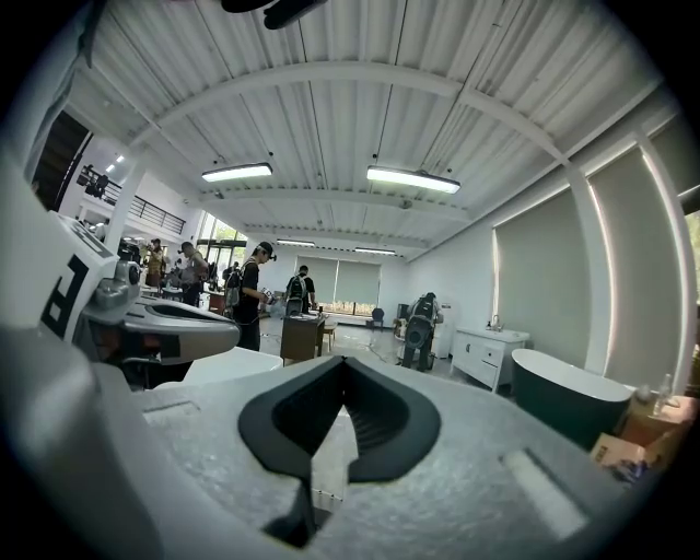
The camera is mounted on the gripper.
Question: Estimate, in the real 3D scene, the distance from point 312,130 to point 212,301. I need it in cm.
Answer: About 432.1 cm, straight-line.

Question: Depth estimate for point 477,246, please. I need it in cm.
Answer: It's roughly 260.5 cm from the lens.

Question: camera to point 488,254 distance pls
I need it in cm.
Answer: Depth: 231.7 cm.

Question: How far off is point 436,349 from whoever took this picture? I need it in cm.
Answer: About 303.2 cm.

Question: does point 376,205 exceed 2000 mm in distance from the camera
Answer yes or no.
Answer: yes

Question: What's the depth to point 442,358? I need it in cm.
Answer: That's 295.2 cm.

